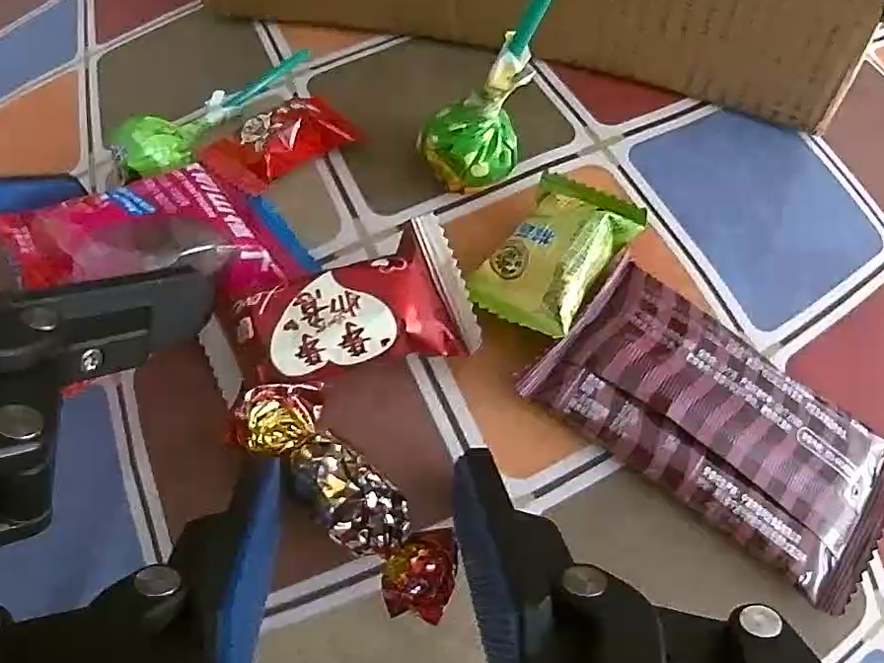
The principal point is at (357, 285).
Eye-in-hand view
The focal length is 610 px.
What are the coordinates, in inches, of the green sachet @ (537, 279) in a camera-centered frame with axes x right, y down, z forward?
(1.5, -0.2, 5.2)
